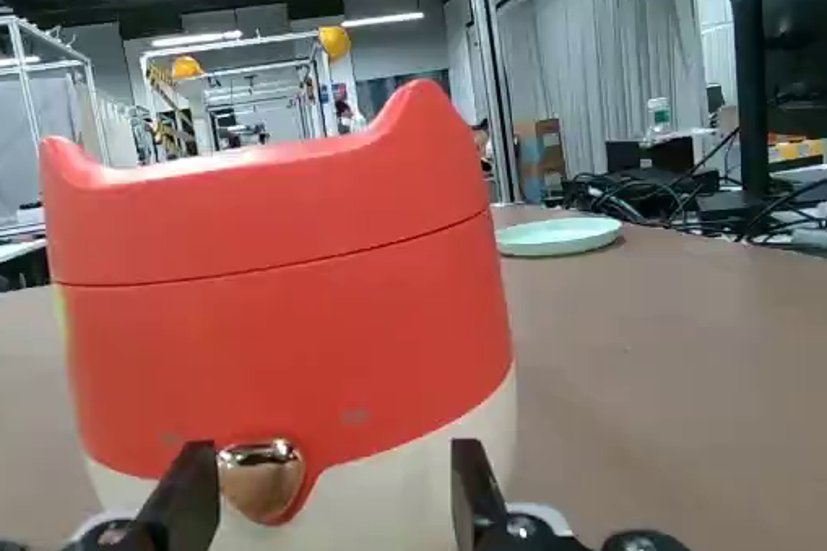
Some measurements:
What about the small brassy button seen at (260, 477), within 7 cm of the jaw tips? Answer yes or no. Yes.
